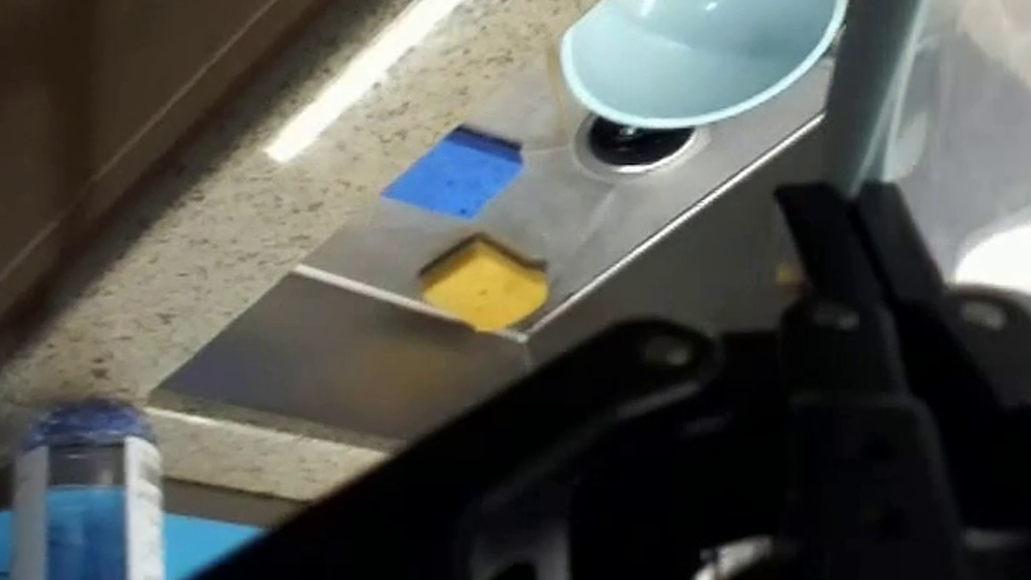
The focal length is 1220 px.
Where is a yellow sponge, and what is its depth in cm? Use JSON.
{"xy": [483, 285], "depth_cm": 102.1}
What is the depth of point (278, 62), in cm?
61.9
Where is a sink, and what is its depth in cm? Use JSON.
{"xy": [370, 369], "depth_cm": 95.8}
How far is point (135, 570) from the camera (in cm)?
69.4
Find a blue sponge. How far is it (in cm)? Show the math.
Location: (458, 172)
Endpoints: (423, 211), (502, 136)
Size in the image = √((502 - 423)² + (211 - 136)²) = 109 px
Physical size ≈ 8.6 cm
Depth = focal length · physical size / size in the image = 1220 · 8.6 / 109 = 96.3 cm
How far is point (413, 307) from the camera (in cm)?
104.0
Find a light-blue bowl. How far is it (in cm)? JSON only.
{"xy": [722, 29], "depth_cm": 82.8}
